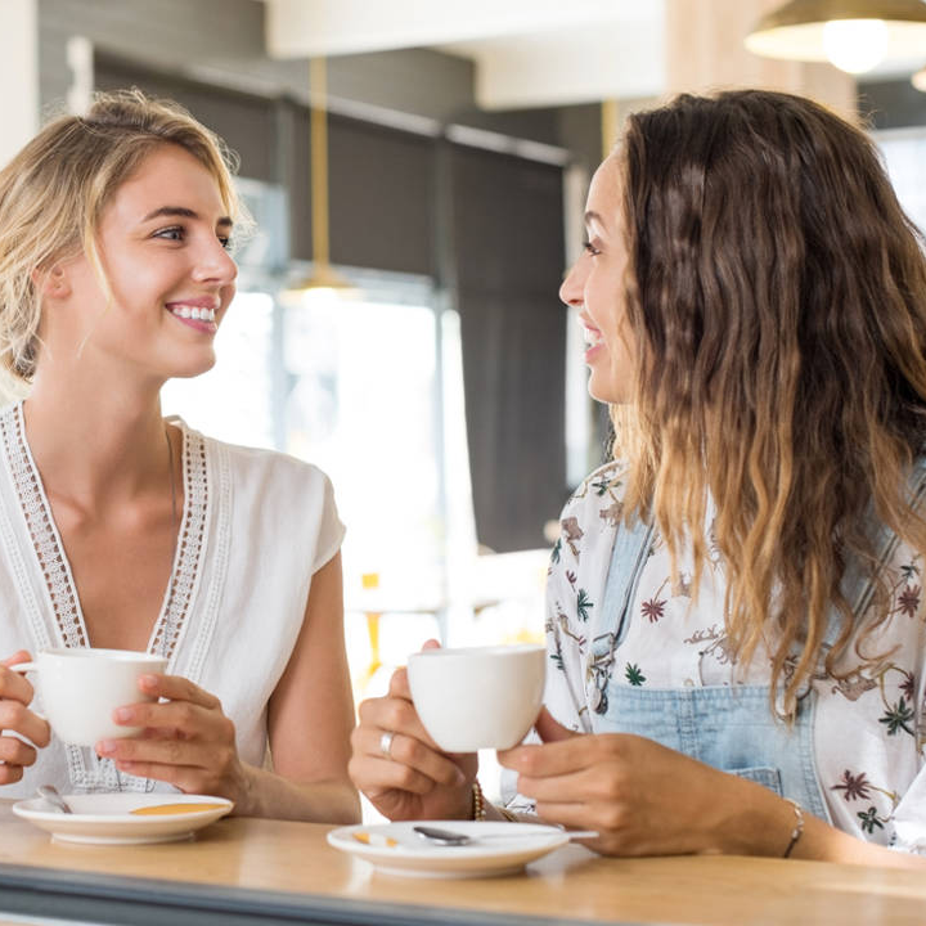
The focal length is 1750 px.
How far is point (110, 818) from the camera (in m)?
1.330
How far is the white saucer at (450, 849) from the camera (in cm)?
120.1
